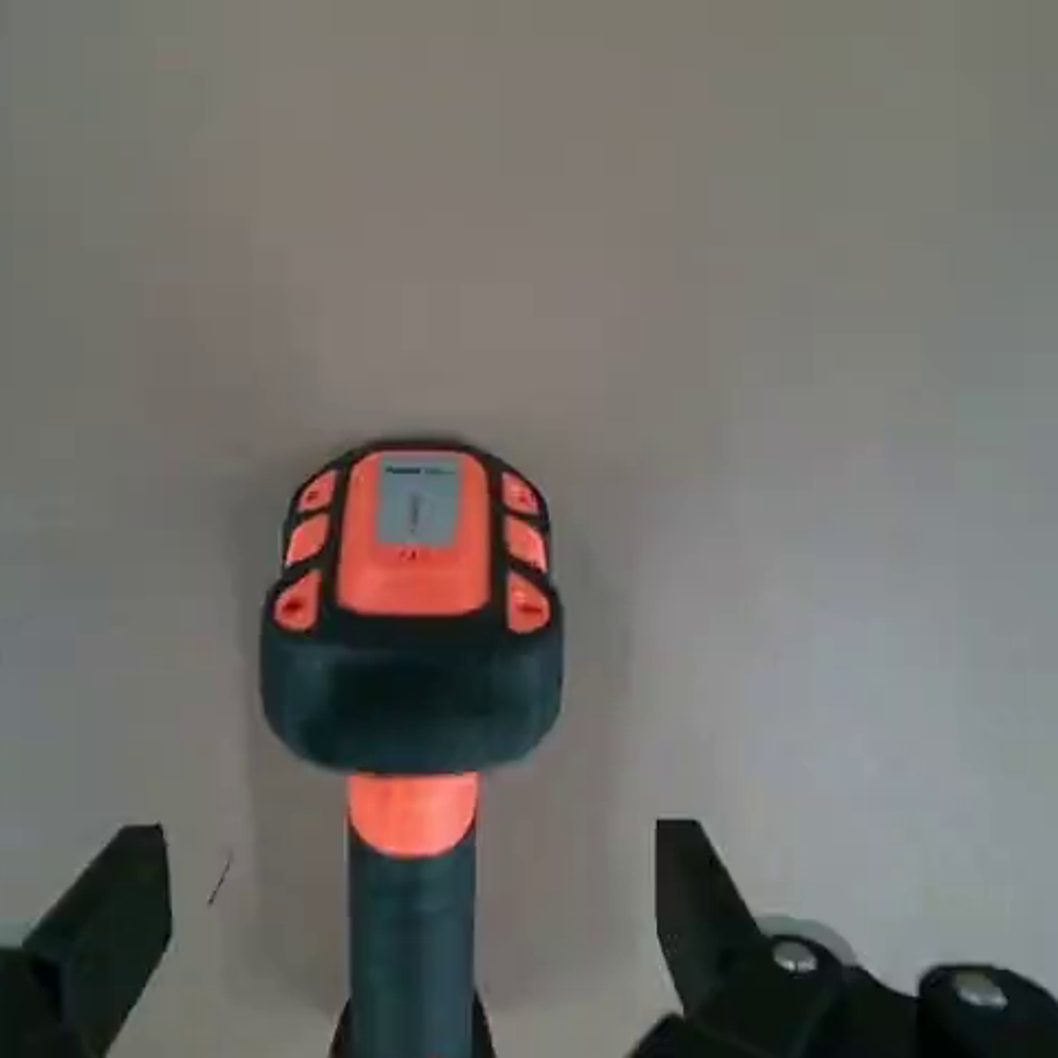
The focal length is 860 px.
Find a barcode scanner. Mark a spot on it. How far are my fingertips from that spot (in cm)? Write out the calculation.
Where the fingertips would meet: at (418, 831), depth ≈ 15.6 cm
Barcode scanner: at (411, 616), depth ≈ 18.2 cm
Ahead = object depth - fingertip depth = 18.2 - 15.6 = 2.6 cm
Right of the fingertips ≈ -0.3 cm
Down from the fingertips ≈ -3.7 cm
Straight-line distance = √(ahead² + right² + down²) = √(2.6² + (-0.3)² + (-3.7)²) = 4.5 cm
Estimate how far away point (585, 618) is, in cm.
26.1
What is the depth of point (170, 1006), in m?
0.273
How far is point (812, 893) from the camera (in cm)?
27.4
